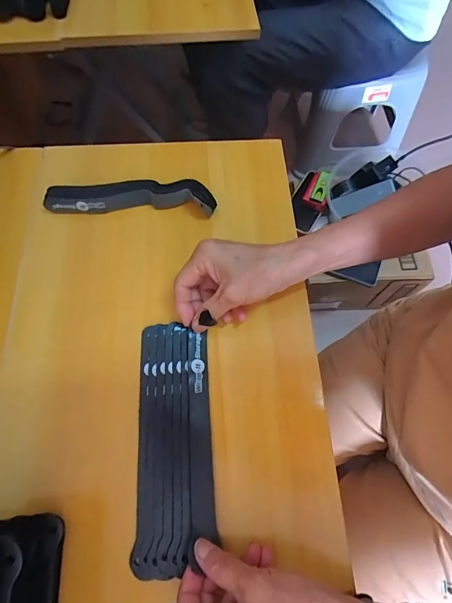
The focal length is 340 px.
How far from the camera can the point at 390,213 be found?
1.022 feet

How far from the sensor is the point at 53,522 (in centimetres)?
26.4

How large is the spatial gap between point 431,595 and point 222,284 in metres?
0.377

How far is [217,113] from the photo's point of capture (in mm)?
797

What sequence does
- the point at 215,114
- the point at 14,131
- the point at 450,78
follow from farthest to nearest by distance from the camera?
the point at 450,78, the point at 14,131, the point at 215,114

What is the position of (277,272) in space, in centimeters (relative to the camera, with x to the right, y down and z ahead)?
(4.4, -2.5, 29.3)

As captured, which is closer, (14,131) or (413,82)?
(413,82)

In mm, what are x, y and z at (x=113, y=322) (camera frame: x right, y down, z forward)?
(-116, 22, 355)

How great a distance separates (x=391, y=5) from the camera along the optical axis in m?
0.630

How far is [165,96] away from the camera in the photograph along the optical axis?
38.96 inches

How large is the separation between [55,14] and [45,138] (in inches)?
34.23

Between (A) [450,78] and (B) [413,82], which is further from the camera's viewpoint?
(A) [450,78]

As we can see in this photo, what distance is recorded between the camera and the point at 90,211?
1.265ft

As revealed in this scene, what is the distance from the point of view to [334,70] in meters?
0.705

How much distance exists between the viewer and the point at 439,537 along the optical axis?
0.349 metres

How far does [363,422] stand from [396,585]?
153 millimetres

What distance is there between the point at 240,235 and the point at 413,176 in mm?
549

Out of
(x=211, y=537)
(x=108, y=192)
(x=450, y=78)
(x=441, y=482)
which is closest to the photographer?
(x=211, y=537)

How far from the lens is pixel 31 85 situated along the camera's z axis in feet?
3.562

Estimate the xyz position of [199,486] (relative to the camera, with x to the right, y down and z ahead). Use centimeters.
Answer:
(-2.2, 15.1, 28.1)

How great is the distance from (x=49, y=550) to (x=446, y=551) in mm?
369

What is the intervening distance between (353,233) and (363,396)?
0.631 ft
